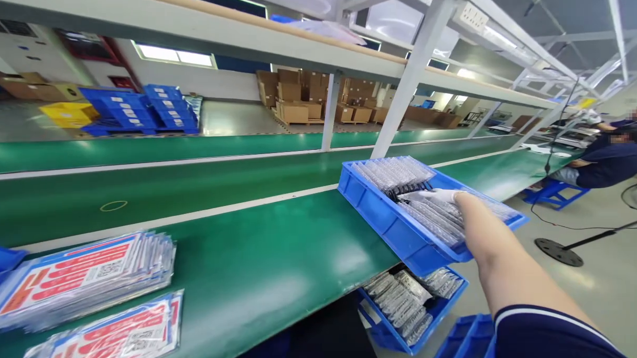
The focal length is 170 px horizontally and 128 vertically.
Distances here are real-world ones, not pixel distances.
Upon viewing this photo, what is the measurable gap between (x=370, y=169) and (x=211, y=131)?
3518 mm

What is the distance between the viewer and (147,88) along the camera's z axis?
2408 mm

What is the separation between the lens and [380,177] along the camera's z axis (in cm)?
52.5

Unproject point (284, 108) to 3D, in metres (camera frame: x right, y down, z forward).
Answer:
(-0.662, -1.912, 3.527)

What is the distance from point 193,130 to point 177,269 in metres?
3.246

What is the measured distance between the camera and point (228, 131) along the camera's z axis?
9.534 feet

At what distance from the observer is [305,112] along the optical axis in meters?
3.524

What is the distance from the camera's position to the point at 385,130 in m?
0.590

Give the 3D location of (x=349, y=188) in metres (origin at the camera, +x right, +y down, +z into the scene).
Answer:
(0.119, 0.049, 0.608)

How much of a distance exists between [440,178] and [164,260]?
0.838m

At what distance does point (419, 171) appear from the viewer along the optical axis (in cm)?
59.5

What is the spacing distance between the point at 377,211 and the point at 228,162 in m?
0.781

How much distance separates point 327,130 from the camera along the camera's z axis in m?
0.952

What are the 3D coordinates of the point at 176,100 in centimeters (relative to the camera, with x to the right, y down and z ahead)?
(-187.3, -139.3, 249.4)

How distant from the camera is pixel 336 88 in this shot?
0.789 m

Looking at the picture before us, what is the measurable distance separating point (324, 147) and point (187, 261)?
34.77 inches

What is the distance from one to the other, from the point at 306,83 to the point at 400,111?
5.120 metres

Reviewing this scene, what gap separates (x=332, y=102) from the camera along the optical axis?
2.787ft
